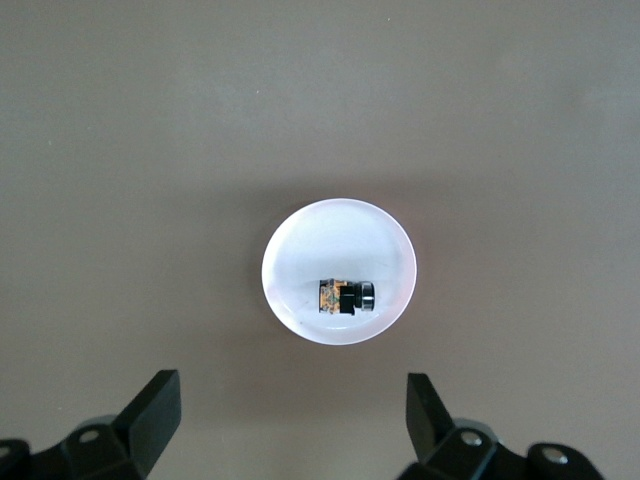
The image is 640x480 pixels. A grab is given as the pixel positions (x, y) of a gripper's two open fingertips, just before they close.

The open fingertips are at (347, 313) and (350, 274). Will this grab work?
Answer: Yes

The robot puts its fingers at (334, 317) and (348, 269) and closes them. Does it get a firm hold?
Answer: Yes

